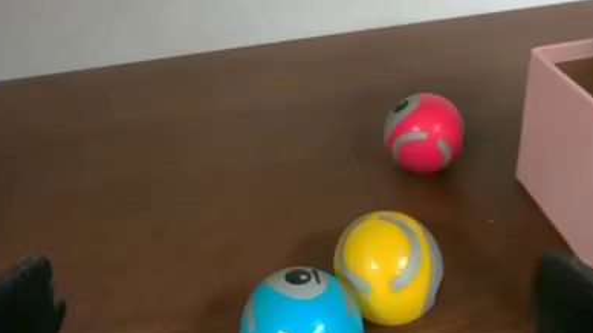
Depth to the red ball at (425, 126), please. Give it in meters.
I'd estimate 0.349 meters.
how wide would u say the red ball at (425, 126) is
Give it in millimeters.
It measures about 55 millimeters.
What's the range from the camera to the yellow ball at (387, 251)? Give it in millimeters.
Approximately 250 millimeters.
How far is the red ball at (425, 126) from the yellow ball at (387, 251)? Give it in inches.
It comes to 4.9 inches.
